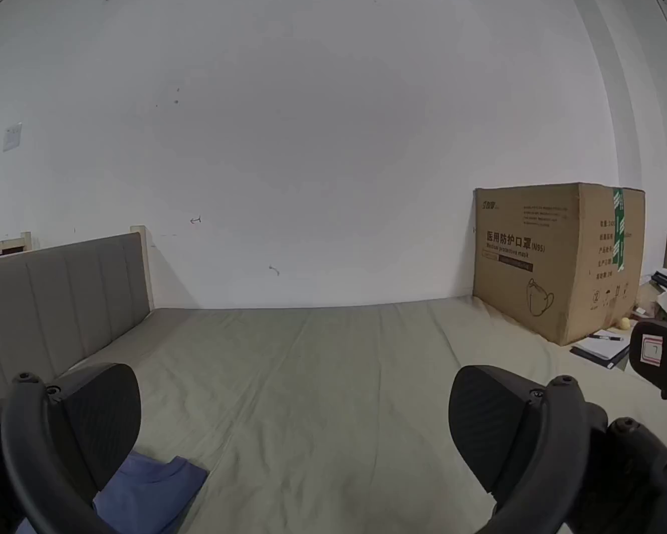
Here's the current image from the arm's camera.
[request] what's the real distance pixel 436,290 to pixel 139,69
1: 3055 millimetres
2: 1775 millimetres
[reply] 2: 1775 millimetres
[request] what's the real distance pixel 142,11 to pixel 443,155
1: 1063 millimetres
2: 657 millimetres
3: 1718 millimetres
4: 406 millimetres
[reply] 3: 1718 millimetres
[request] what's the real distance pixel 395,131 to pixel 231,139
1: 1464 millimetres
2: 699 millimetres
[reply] 2: 699 millimetres
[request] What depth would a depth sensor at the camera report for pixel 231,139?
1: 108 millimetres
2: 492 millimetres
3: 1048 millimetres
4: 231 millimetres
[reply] 3: 1048 millimetres
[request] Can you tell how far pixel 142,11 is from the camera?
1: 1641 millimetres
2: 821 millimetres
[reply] 2: 821 millimetres
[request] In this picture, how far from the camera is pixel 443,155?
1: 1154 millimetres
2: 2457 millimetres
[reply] 1: 1154 millimetres
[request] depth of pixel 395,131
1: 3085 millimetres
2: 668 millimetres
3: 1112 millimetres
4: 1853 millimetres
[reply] 3: 1112 millimetres
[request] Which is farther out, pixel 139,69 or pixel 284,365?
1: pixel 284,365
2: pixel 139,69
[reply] 2: pixel 139,69
